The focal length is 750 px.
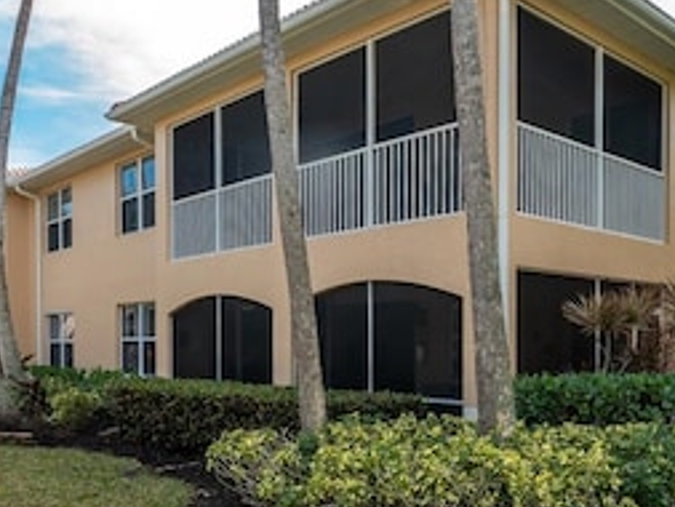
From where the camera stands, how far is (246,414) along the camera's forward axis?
9.15 meters

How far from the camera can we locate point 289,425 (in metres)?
8.60

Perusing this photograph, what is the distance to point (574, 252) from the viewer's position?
9673 mm

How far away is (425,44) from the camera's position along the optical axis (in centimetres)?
1006

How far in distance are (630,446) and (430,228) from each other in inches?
156

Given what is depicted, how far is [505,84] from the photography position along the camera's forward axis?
8.74 metres

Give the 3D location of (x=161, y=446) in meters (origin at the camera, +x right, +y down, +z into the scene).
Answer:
(-2.49, 2.74, 10.40)

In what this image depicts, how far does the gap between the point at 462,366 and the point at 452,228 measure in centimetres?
168

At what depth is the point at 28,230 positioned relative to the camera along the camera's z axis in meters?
20.3

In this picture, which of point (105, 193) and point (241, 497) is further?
point (105, 193)

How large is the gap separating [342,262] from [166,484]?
3774 millimetres

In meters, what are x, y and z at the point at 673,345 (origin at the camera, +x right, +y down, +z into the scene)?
(4.37, 1.22, 9.74)

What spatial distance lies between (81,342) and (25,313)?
10.3 ft

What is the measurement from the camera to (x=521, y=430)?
648 cm

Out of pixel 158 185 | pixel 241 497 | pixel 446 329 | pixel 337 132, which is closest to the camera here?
pixel 241 497

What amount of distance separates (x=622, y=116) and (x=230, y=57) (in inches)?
235

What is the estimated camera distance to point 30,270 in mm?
19980

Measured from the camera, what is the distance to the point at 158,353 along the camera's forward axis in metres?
14.4

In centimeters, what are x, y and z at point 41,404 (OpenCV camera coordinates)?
(-508, 260, 1263)

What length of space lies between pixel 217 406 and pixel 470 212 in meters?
4.61

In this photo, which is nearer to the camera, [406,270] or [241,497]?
[241,497]

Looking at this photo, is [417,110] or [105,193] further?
[105,193]

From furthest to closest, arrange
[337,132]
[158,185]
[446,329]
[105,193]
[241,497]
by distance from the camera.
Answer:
[105,193], [158,185], [337,132], [446,329], [241,497]
